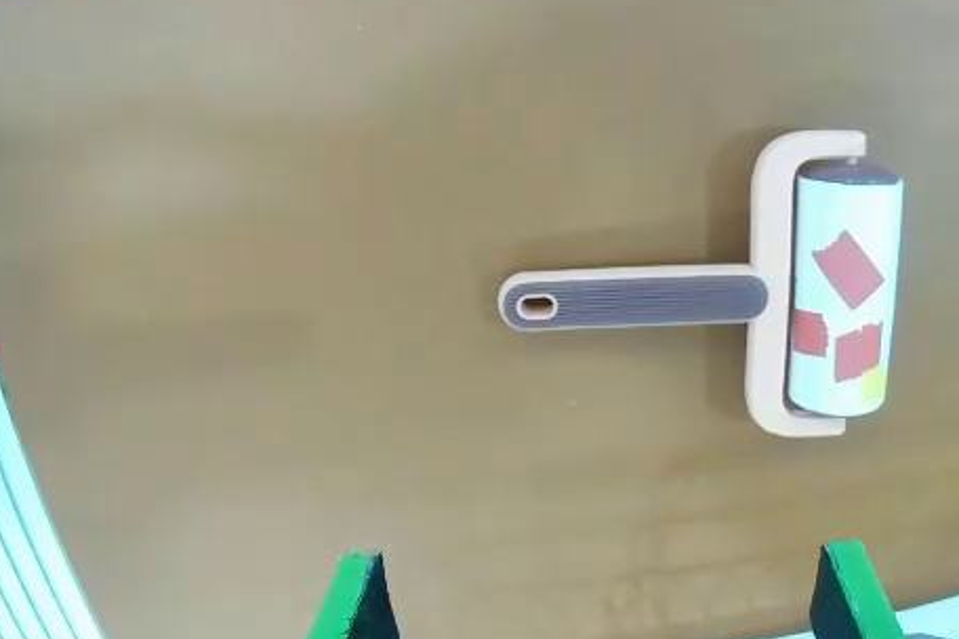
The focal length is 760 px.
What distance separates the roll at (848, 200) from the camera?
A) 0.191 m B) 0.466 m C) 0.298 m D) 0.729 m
C)

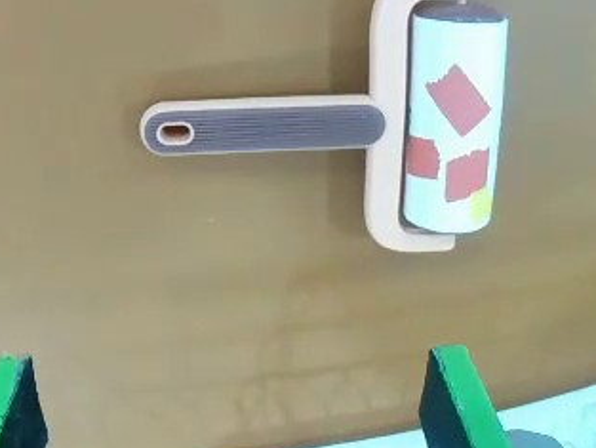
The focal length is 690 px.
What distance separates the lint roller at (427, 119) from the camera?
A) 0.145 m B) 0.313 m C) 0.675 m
B)

